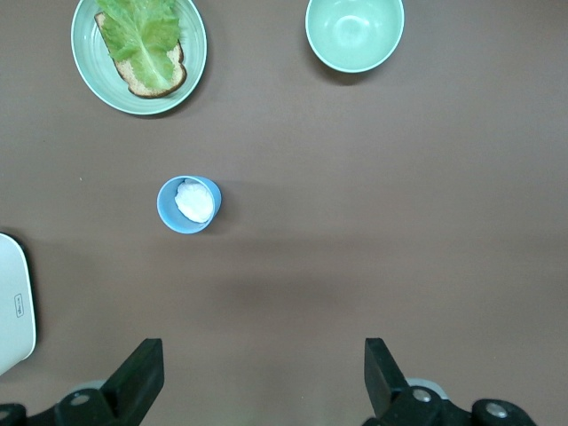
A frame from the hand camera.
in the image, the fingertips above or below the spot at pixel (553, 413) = above
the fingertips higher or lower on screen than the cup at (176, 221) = lower
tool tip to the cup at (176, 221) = 38.6 cm
